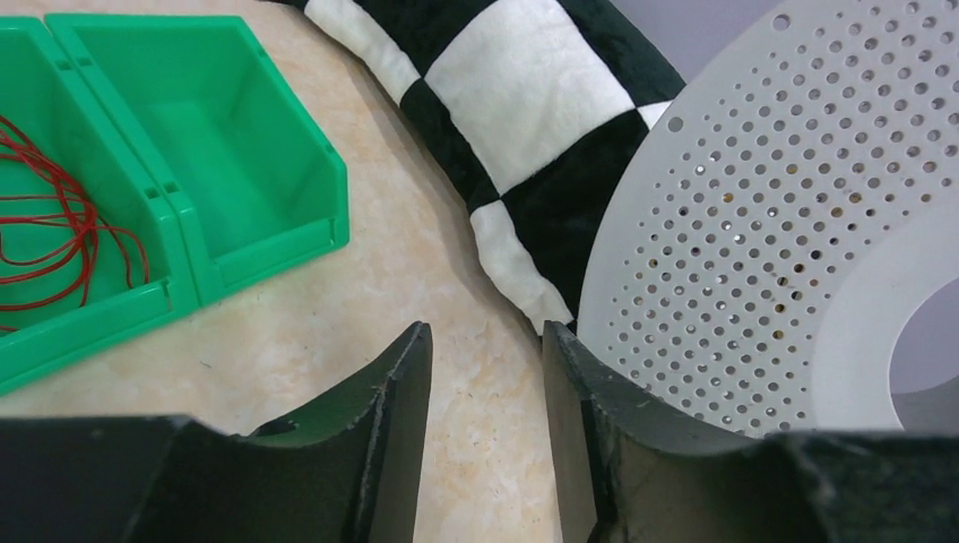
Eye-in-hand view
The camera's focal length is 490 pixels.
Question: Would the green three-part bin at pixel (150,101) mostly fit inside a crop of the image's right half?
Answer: no

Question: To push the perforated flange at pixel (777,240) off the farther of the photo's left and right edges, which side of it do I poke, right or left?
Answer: right

